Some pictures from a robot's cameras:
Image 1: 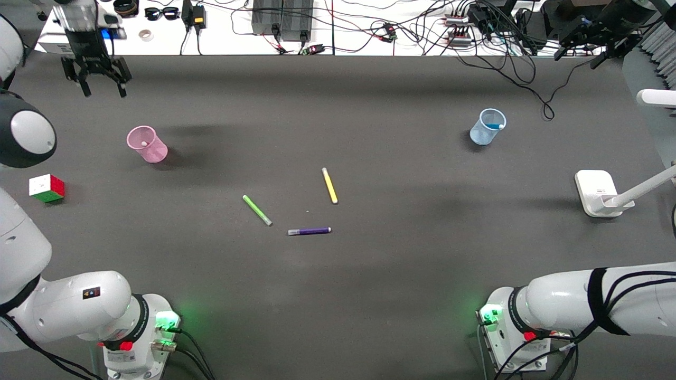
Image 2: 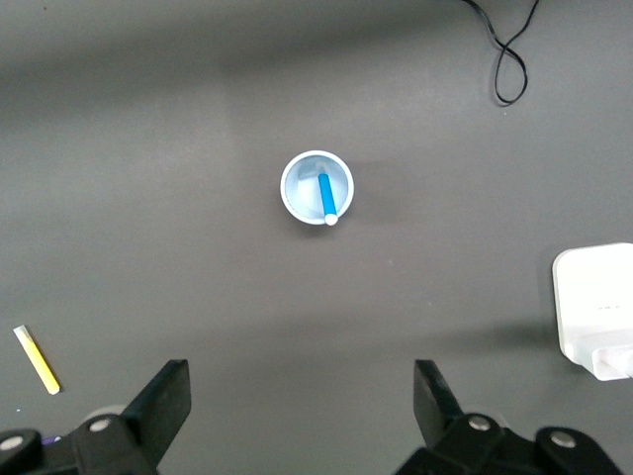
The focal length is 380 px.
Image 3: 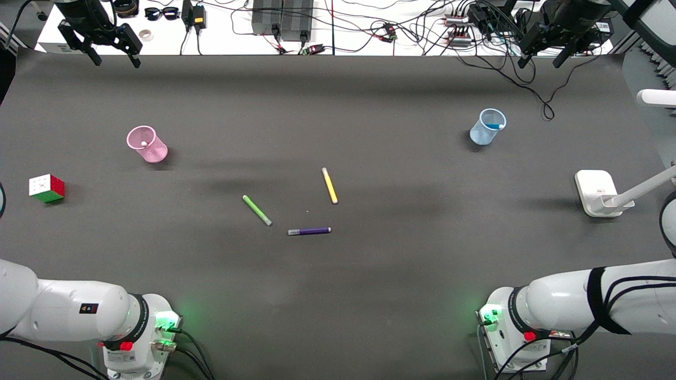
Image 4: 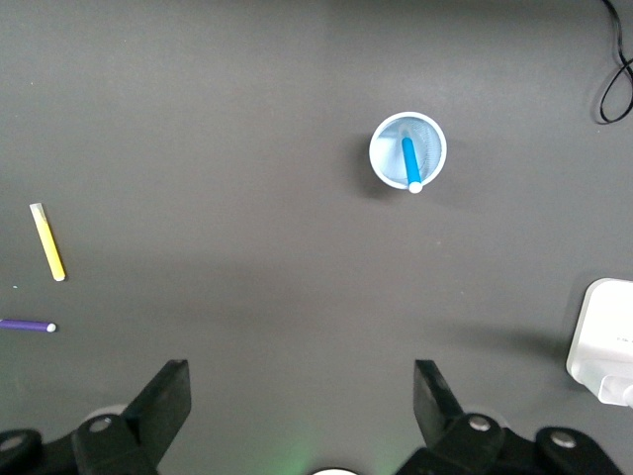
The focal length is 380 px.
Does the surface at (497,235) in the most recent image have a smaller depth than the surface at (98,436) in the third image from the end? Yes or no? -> No.
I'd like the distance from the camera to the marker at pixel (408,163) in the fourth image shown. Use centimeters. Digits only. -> 47
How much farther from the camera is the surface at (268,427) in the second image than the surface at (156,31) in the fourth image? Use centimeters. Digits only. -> 9
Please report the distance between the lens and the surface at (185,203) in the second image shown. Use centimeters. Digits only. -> 60
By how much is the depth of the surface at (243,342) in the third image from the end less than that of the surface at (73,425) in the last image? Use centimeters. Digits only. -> 9
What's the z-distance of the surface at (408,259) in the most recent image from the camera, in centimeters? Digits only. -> 58
